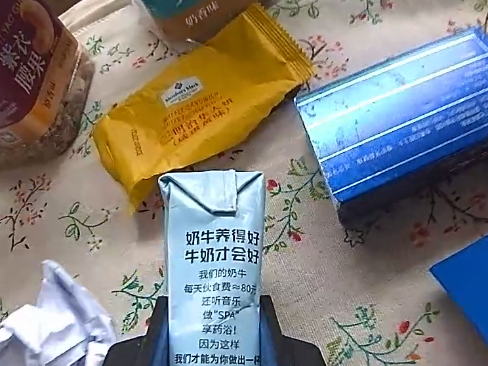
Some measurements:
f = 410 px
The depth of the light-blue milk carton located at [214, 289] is 4.3 in.
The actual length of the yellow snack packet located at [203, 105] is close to 5.0 in.
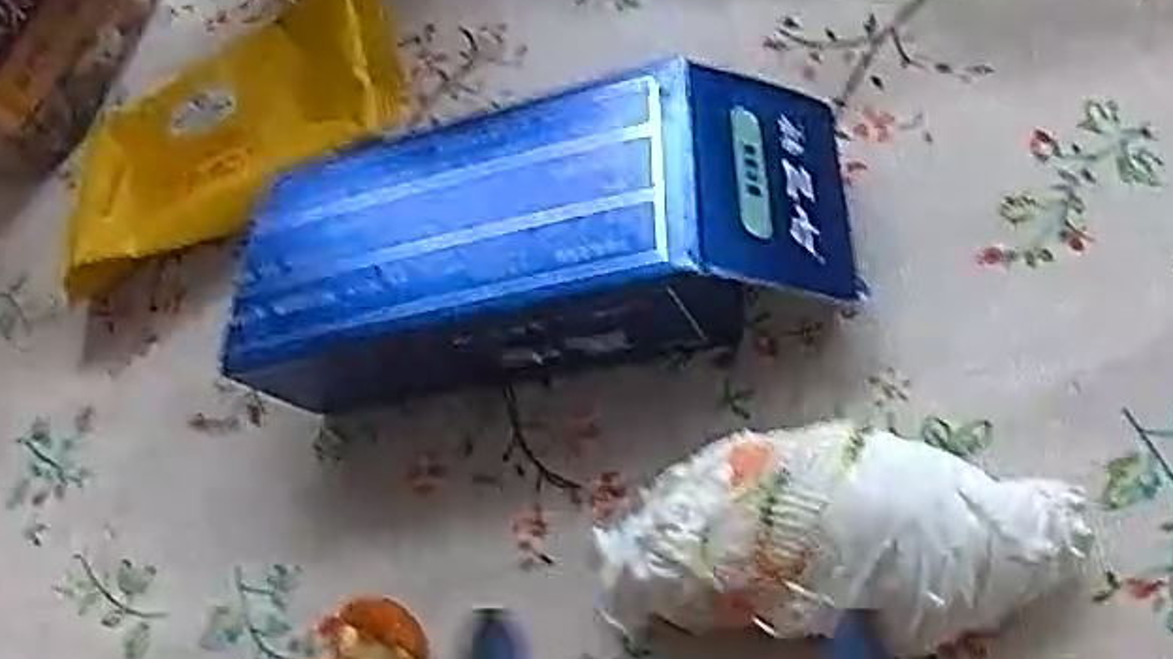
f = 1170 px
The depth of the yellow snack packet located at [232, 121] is 12.4 in.
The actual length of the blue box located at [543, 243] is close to 5.4 in.
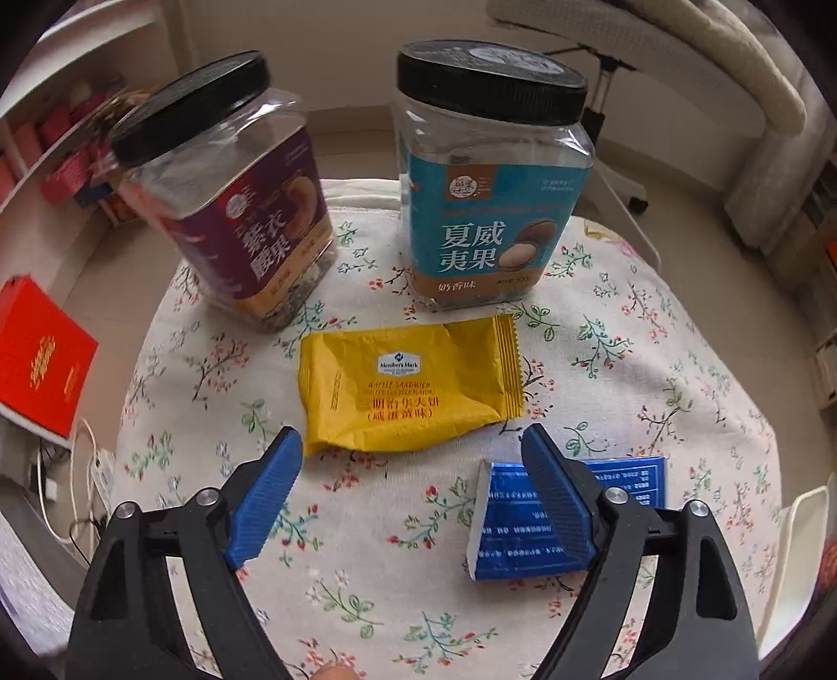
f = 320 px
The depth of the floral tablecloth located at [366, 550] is 5.8 in.
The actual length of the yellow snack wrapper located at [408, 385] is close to 4.9 in.
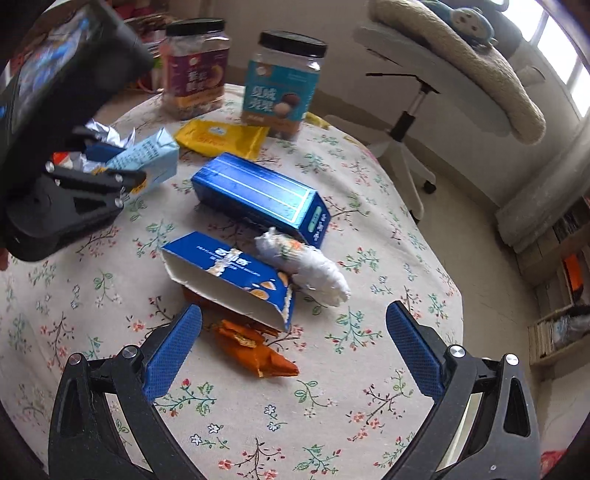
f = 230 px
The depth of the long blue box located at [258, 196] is 7.8 in.
